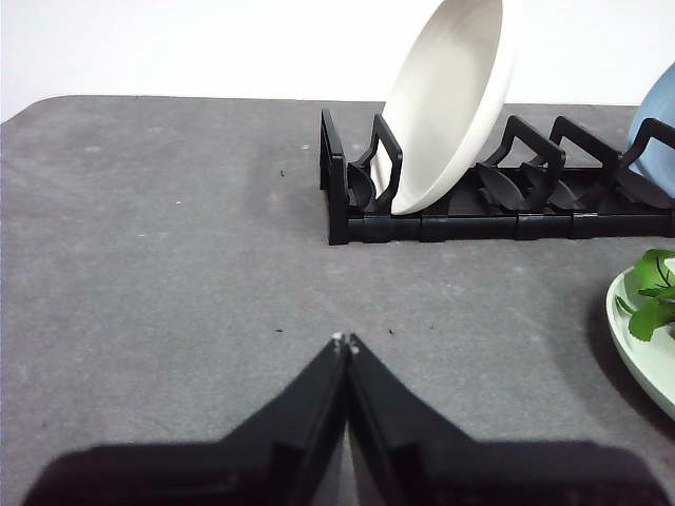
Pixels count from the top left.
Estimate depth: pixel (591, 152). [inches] 17.0in
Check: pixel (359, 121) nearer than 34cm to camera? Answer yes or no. no
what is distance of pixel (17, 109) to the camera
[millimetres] 700mm
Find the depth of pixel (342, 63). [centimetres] 71.8cm
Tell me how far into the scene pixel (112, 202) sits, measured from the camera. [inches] 17.2in
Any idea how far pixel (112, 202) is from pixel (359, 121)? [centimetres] 35.2cm
